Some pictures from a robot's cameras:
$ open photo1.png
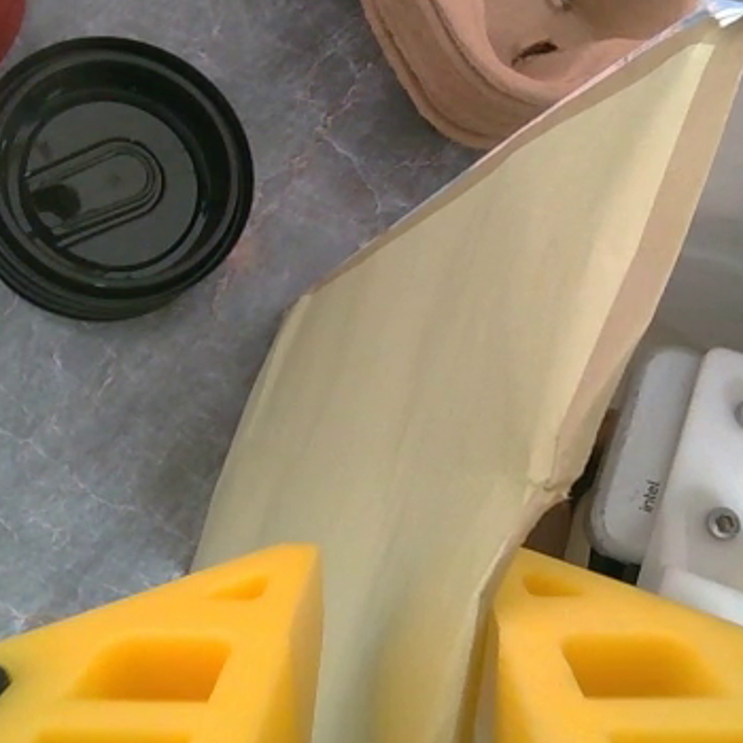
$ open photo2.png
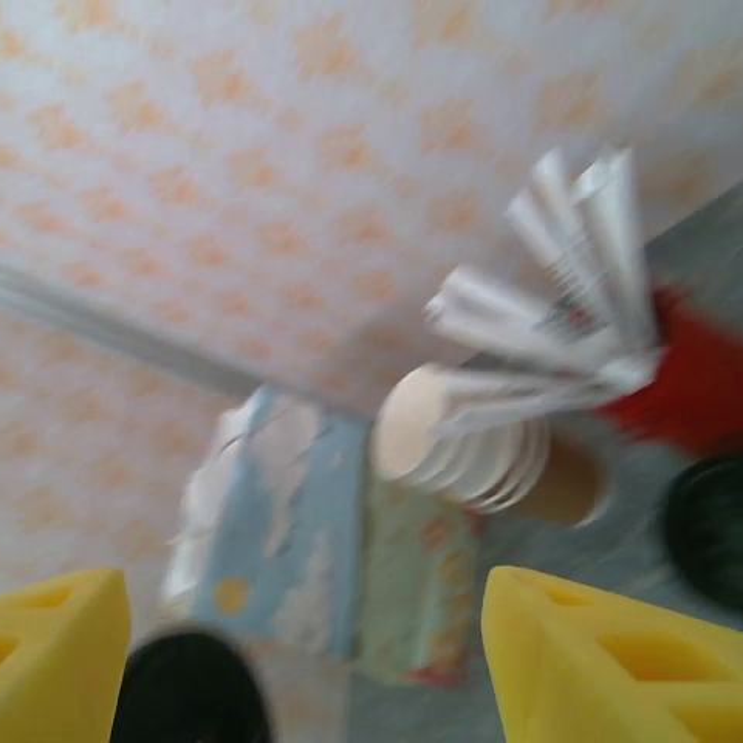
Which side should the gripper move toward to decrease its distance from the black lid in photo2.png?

right

